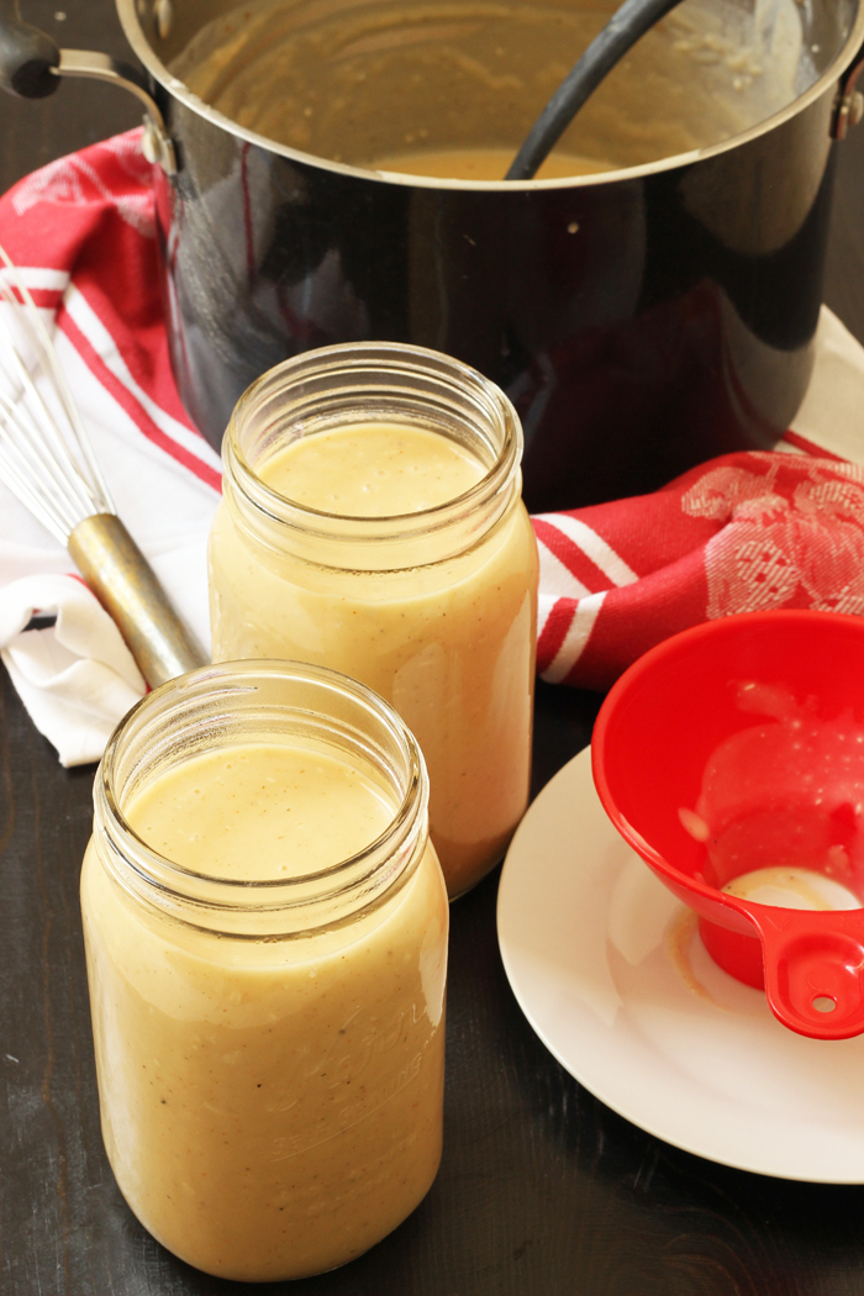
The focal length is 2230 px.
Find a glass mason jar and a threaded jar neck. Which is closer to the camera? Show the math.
Glass mason jar: pixel (268, 984), depth ≈ 55.5 cm
Threaded jar neck: pixel (262, 721), depth ≈ 61.9 cm
Compare the depths: 55.5 < 61.9
Closer: glass mason jar
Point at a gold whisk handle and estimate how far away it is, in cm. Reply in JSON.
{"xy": [132, 598], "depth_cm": 81.9}
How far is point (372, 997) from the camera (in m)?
0.570
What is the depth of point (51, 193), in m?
1.017
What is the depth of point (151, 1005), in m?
0.567
